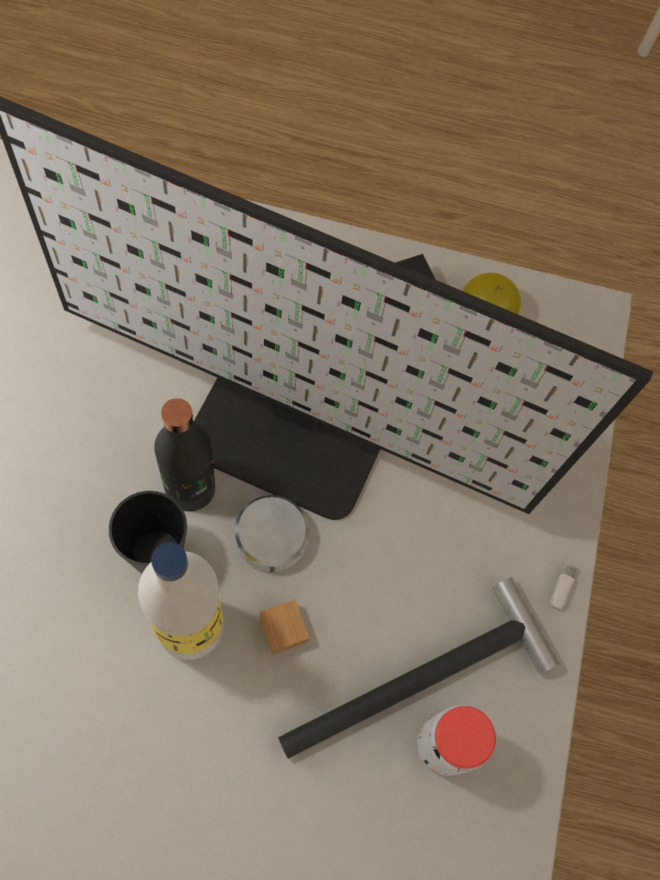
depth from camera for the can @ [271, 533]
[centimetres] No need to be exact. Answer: 112
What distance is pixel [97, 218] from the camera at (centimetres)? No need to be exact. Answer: 93
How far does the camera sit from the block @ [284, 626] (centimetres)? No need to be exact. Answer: 109
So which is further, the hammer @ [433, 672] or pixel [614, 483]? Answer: pixel [614, 483]
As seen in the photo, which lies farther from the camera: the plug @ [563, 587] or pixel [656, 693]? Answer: pixel [656, 693]
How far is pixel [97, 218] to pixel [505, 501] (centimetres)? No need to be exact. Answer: 53
